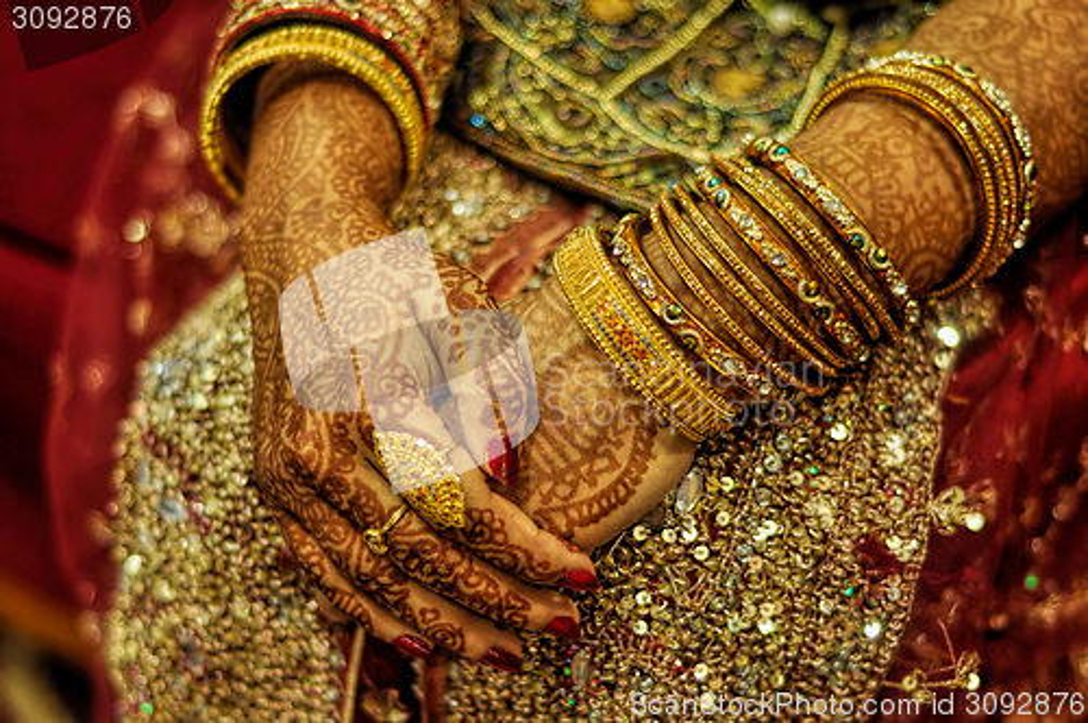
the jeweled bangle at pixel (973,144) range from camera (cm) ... 27.8
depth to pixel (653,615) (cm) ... 30.2
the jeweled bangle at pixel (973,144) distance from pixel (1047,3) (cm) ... 7.1
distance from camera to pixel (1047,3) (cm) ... 30.9
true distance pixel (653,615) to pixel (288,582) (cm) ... 12.7
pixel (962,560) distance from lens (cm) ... 31.0
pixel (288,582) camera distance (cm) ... 33.4
